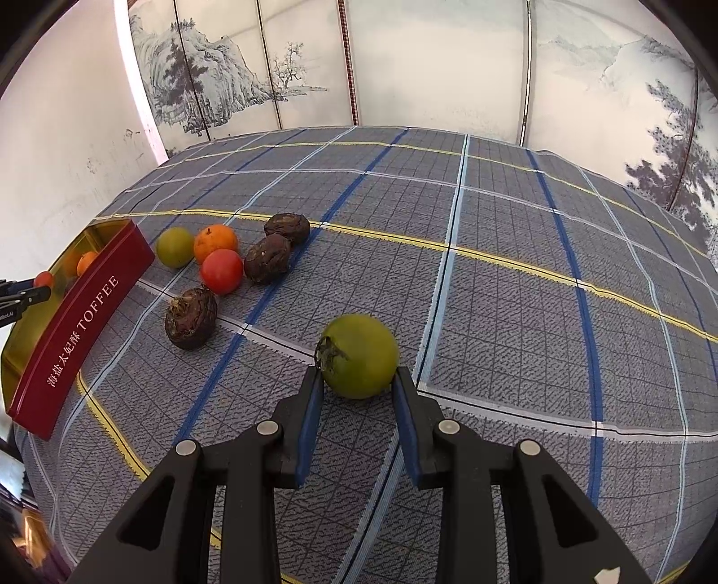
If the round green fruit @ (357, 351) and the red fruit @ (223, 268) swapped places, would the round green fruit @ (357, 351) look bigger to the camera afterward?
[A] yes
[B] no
[B]
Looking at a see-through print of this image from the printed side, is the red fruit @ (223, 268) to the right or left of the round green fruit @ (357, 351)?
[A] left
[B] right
[A]
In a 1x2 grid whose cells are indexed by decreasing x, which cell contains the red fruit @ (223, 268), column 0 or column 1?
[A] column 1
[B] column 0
[A]
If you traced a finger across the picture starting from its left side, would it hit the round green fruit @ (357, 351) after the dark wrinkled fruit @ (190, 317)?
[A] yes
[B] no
[A]
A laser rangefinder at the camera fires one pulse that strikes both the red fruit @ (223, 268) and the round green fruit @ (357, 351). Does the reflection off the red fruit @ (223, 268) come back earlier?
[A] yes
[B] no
[B]
